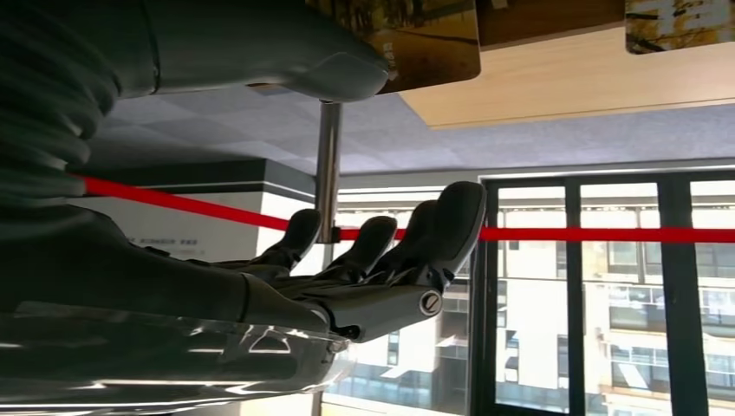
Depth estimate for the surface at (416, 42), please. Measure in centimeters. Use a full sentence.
The range from the camera to the surface at (416, 42) is 11.1 cm.
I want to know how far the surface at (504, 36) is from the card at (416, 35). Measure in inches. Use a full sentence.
In the real scene, the surface at (504, 36) and the card at (416, 35) are separated by 1.0 in, point to point.
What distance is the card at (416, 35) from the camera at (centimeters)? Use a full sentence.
The card at (416, 35) lies at roughly 11.0 cm from the camera.
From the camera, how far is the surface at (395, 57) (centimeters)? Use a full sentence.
Relative to the camera, the surface at (395, 57) sits at a depth of 11.4 cm.
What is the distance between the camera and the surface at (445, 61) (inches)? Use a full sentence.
From the lens, the surface at (445, 61) is about 4.4 in away.
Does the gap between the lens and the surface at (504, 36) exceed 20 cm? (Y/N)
N
